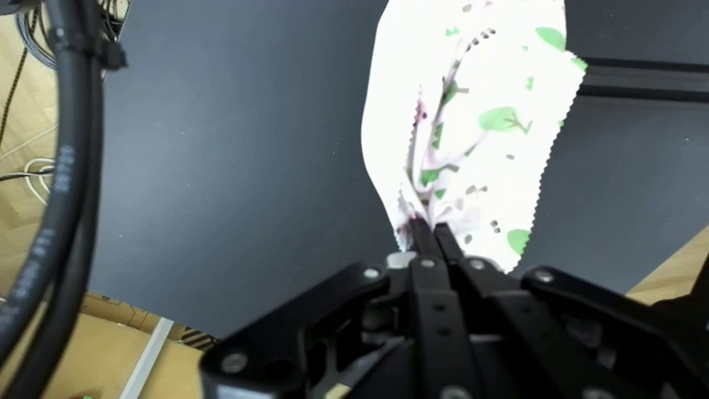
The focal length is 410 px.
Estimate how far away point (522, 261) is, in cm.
54.1
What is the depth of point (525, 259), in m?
0.540
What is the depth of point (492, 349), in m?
0.093
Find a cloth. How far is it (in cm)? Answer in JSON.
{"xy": [476, 73], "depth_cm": 15.8}
